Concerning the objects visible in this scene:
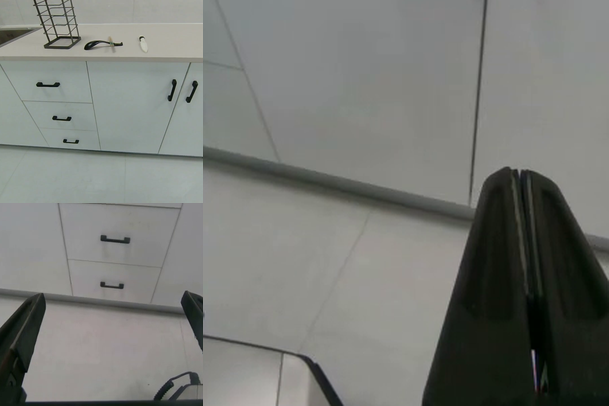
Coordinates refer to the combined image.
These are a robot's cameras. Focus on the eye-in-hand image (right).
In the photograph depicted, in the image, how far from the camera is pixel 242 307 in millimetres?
863

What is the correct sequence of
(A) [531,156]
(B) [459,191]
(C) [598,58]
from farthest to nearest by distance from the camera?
(B) [459,191] > (A) [531,156] > (C) [598,58]

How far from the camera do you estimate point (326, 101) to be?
2.503 ft

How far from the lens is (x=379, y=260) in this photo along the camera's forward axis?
2.965 feet

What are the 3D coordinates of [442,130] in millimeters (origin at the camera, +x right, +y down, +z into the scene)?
(63, -119, 734)

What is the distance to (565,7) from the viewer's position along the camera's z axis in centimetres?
51.1

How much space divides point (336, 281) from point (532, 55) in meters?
0.553

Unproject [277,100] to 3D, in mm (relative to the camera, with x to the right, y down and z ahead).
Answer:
(-213, -175, 798)

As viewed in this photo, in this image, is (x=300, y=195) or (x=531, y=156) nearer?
(x=531, y=156)

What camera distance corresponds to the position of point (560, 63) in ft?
1.868

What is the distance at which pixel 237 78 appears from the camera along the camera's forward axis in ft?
2.595

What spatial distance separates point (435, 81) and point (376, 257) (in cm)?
39.4

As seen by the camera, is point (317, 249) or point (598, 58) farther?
point (317, 249)

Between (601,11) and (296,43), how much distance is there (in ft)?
1.447

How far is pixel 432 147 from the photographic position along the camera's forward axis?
2.524 feet

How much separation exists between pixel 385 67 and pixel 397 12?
0.094 metres

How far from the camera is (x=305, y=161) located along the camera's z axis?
0.905 metres
